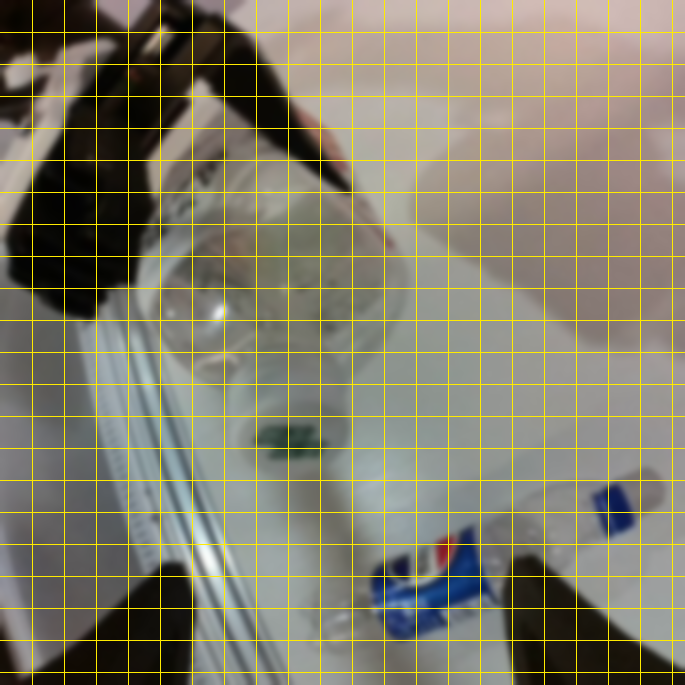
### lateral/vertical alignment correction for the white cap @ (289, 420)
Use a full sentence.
To line the gripper up with the white cap @ (289, 420), it should move 1cm left and 2cm up.

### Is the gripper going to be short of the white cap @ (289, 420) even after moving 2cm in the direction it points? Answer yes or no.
yes

